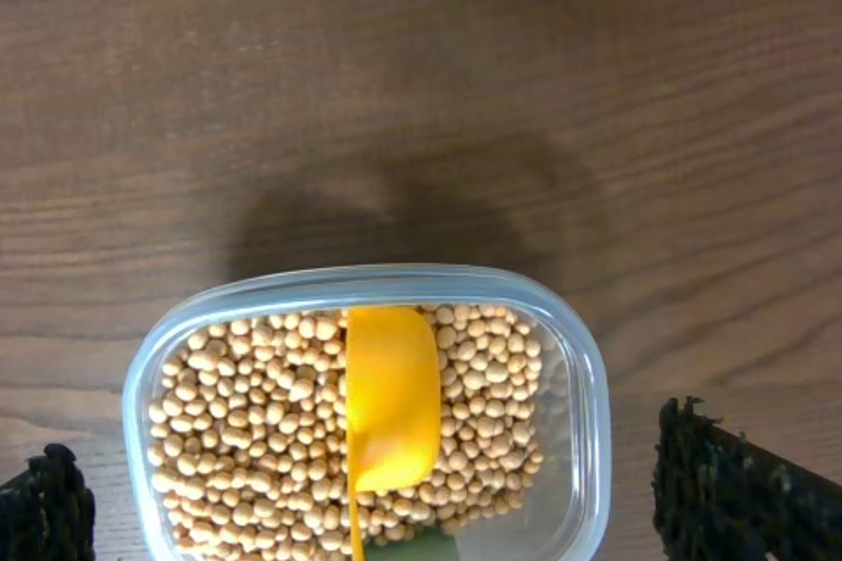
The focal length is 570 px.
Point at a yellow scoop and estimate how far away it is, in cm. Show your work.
Location: (390, 395)
Opposite edges: (348, 451), (437, 451)
Apparent size = 437 − 348 = 89 px
Physical size ≈ 3.2 cm
Depth = focal length × physical size / apparent size = 570 × 3.2 / 89 = 20.5 cm
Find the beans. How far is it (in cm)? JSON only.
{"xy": [251, 439], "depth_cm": 20.1}
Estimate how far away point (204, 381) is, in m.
0.196
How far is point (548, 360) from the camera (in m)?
0.207
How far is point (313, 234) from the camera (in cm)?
25.2
